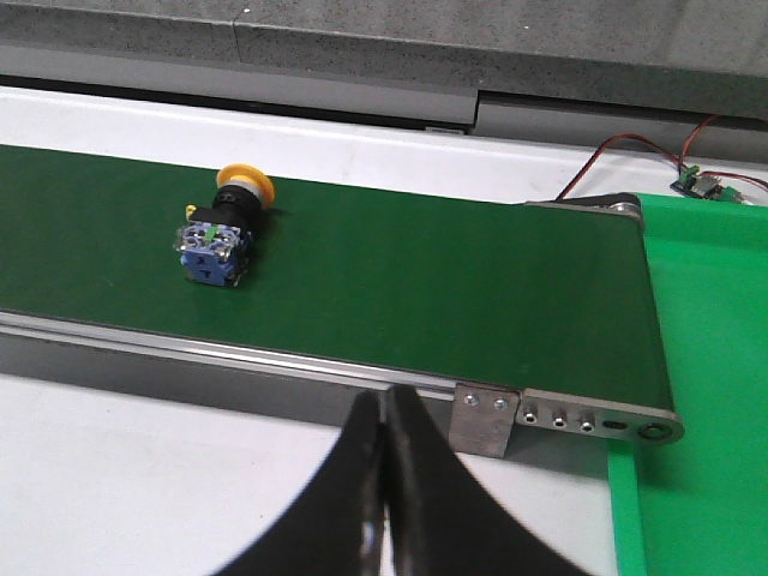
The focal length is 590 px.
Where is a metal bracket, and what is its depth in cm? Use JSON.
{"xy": [484, 413], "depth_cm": 31.9}
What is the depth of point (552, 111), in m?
0.55
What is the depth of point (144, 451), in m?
0.35
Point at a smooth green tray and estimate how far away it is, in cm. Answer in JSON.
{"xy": [694, 503], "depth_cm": 33.2}
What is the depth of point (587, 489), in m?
0.34
